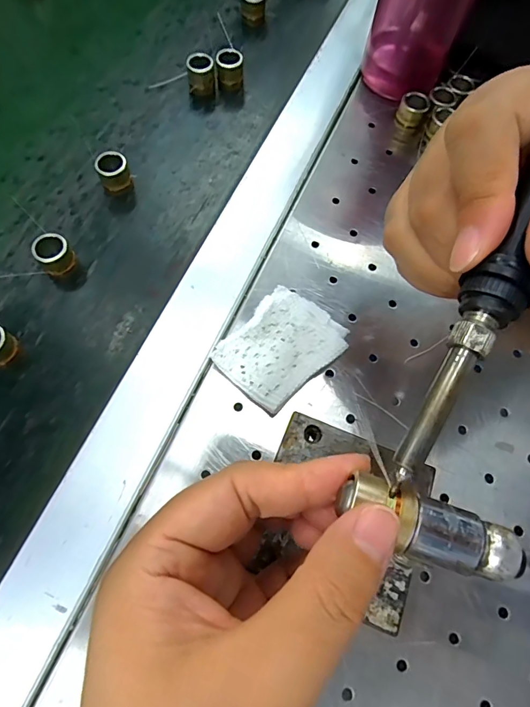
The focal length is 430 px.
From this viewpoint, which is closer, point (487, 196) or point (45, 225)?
point (487, 196)

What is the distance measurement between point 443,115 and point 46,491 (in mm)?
343

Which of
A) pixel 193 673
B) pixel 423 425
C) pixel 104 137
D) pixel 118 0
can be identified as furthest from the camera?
pixel 118 0

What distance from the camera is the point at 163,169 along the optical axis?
29.5 cm

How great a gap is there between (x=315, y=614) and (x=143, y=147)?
0.305m

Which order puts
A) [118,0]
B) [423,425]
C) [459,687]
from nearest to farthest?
[423,425], [459,687], [118,0]

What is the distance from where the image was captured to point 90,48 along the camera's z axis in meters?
0.340

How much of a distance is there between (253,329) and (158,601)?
0.147 m

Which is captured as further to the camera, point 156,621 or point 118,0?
point 118,0

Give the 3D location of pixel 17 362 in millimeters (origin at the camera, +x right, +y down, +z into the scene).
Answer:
(-138, 5, 238)

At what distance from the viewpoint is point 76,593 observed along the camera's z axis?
303 mm

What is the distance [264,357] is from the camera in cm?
23.6

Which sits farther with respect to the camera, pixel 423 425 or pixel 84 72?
pixel 84 72

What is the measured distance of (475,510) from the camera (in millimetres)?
232

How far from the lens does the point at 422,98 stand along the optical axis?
298mm

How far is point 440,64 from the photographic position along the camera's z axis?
1.048 ft

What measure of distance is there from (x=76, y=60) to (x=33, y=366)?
24.9 centimetres

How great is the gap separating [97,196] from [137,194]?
25mm

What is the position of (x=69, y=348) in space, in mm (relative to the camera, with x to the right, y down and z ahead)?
(-111, -3, 243)

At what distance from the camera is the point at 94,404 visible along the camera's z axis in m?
0.231

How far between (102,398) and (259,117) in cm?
23.0

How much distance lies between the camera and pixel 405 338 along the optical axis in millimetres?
251

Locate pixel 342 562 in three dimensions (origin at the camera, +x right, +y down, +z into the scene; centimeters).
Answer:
(2.0, 5.5, 11.1)
